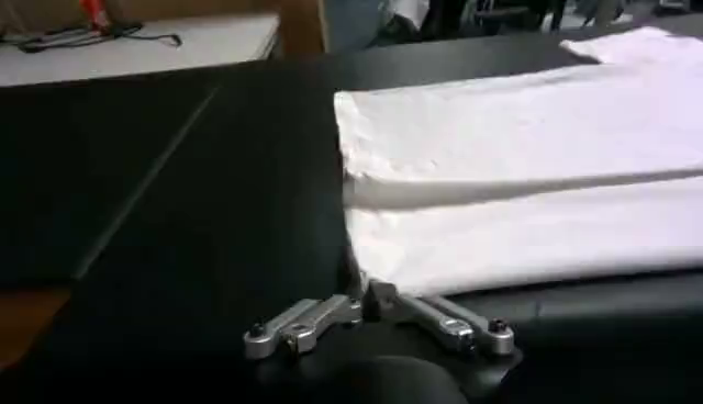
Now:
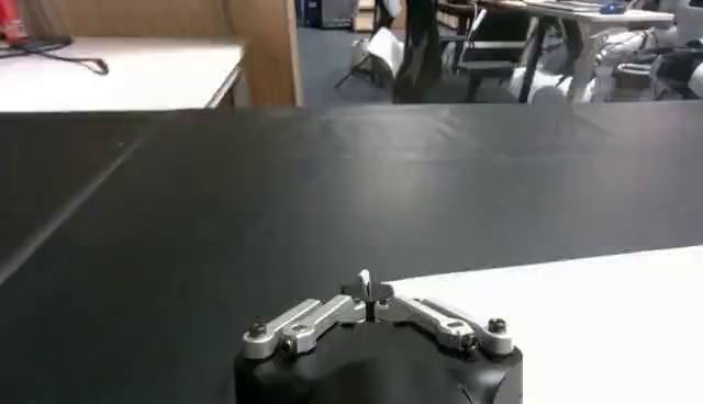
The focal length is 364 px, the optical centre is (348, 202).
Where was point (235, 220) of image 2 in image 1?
[293, 116]
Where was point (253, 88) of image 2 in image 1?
[289, 52]
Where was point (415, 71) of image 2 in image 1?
[437, 25]
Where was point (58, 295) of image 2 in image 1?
[204, 152]
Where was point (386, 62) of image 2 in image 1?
[410, 20]
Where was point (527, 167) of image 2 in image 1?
[492, 75]
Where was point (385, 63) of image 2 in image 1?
[409, 21]
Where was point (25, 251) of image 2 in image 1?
[178, 138]
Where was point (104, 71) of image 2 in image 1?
[178, 44]
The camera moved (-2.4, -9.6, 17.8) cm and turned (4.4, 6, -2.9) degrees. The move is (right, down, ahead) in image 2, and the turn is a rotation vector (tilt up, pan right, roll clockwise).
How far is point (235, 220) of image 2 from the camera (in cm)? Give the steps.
Same point in image 1: (293, 116)
Lens distortion: small
Without the rotation = (293, 116) rotated by (-4.4, -6, 2.9) degrees = (258, 140)
Shift in y = 140 - 220 = -80 px
Pixels from centre = 140 - 202 = -62 px
Depth = (focal length * move down - pixels from centre * move ahead) / shift = (364 * (-9.6) - (-62) * 17.8) / (-80) = (-3494.4 - (-1103.6)) / (-80) = -2390.8 / (-80) = 29.9 cm
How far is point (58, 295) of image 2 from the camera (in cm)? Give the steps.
Same point in image 1: (204, 152)
Lens distortion: small
Without the rotation = (204, 152) rotated by (-4.4, -6, 2.9) degrees = (161, 170)
Shift in y = 170 - 295 = -125 px
Pixels from centre = 170 - 202 = -32 px
Depth = (focal length * move down - pixels from centre * move ahead) / shift = (364 * (-9.6) - (-32) * 17.8) / (-125) = (-3494.4 - (-569.6)) / (-125) = -2924.8 / (-125) = 23.4 cm
